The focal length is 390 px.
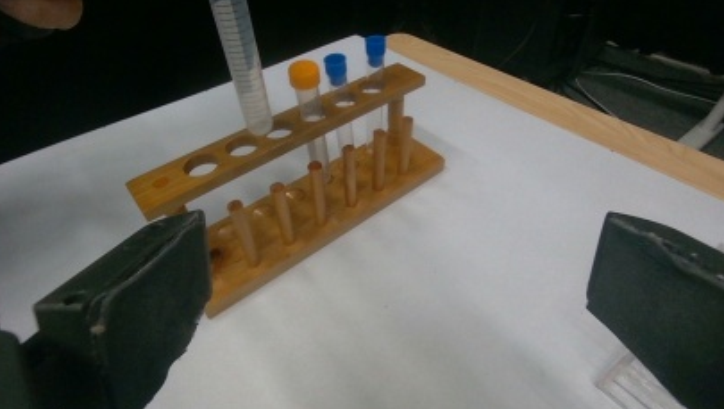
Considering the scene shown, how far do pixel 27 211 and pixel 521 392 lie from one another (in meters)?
0.428

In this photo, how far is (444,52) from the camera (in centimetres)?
59.7

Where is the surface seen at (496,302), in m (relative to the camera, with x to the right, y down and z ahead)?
(0.093, 0.068, 0.271)

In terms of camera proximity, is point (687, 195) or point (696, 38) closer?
point (687, 195)

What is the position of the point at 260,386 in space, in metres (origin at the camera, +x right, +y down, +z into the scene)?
(-0.062, 0.111, 0.235)

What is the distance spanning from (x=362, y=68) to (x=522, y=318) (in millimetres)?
389

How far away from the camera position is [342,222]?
310 mm

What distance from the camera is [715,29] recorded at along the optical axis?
1.603 metres

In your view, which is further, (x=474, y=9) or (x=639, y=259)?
(x=474, y=9)

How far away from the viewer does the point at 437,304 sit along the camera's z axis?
10.70 inches

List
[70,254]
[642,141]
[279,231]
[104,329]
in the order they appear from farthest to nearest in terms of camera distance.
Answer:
[642,141]
[70,254]
[279,231]
[104,329]

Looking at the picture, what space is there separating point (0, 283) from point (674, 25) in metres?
2.307

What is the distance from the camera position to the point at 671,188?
1.136 ft

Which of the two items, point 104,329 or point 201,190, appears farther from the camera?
point 201,190

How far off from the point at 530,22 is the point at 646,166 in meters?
1.247

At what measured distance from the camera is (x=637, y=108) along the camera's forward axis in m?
1.539

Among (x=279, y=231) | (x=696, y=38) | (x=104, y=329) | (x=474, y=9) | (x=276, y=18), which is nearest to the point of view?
(x=104, y=329)

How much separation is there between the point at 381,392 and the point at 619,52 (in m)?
2.195

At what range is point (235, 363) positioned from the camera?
0.245m

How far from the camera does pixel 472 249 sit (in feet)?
1.002

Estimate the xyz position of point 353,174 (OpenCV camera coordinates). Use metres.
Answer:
(-0.007, -0.023, 0.295)

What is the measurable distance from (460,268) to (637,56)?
2092mm

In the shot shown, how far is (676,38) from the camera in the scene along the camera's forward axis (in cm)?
170.2
